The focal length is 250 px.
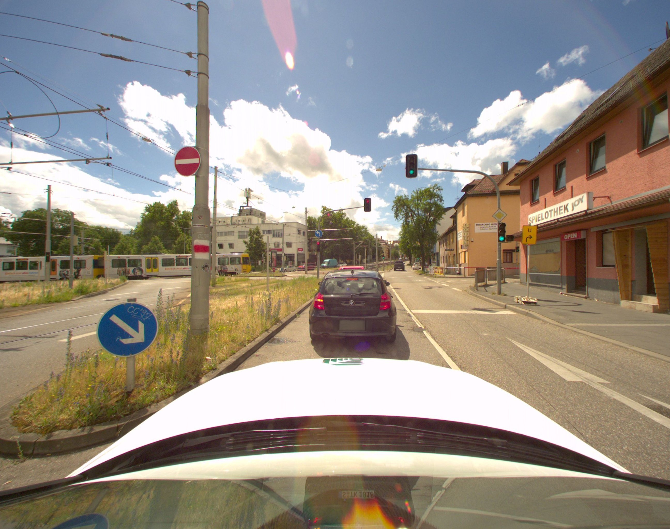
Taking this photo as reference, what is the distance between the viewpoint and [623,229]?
8141mm

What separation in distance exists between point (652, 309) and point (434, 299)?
6031 mm

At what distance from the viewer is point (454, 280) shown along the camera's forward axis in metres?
22.2

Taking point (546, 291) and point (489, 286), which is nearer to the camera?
point (546, 291)

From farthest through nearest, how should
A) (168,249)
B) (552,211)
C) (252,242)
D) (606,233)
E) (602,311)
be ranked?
(168,249)
(252,242)
(552,211)
(606,233)
(602,311)

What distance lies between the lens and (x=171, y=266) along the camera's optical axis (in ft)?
117

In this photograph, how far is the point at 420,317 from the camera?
719cm

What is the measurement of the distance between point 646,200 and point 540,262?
7.22 m

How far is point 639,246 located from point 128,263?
1805 inches

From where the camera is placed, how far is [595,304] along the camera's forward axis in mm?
8311

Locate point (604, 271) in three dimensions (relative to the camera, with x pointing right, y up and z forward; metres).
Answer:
(9.55, -0.32, 9.04)

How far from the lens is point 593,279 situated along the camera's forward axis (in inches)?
377

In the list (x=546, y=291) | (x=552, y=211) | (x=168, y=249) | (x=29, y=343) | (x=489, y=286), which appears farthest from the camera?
(x=168, y=249)

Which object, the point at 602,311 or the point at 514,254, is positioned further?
the point at 514,254

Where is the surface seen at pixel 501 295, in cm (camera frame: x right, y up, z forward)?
(684, -137, 1057)

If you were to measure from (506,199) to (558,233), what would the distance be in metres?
16.6

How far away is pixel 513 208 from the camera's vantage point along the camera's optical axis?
25405mm

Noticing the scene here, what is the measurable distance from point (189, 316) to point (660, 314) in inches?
448

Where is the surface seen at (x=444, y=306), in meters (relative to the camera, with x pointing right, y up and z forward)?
(3.76, -1.53, 8.96)

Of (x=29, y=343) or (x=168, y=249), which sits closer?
(x=29, y=343)

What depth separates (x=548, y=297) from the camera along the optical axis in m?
9.96

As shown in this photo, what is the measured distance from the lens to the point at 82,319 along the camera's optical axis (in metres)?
7.47

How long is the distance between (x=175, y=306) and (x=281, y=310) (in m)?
5.14
